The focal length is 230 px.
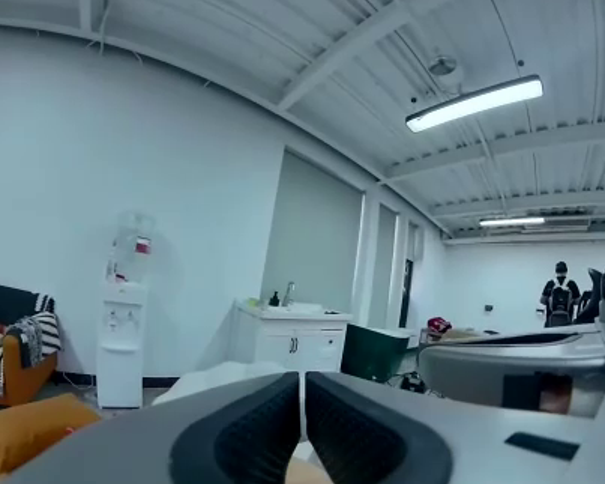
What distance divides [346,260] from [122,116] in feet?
9.162

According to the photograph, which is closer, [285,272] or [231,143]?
[231,143]

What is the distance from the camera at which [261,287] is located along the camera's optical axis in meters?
2.127

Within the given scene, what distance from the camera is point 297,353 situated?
1.691 metres

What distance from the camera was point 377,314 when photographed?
3.360m

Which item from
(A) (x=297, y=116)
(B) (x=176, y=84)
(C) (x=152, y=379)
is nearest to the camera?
(C) (x=152, y=379)

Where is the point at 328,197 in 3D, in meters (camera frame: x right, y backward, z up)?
(0.317, -2.816, 0.555)

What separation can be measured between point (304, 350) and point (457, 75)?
7.792 ft

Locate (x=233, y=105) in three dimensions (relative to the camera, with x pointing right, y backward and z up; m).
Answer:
(-0.653, -1.997, 1.318)

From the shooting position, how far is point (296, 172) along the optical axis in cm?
251.9

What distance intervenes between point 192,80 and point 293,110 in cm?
101.1

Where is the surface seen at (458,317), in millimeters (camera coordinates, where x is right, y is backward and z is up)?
(3359, -4149, -1563)

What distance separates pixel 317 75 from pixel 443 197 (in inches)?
128.16

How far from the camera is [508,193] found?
2.988 meters

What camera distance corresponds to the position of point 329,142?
2561 millimetres

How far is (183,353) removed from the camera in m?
1.567

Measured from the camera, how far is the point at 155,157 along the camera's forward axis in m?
1.564

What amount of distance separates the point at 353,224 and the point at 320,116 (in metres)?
1.445

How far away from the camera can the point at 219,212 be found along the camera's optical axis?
1876 mm

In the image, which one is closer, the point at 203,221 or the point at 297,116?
the point at 203,221

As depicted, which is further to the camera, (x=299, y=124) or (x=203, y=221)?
(x=299, y=124)

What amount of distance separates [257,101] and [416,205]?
3.082 m

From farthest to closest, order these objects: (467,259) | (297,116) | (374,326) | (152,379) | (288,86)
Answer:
(467,259) > (374,326) > (297,116) > (288,86) > (152,379)
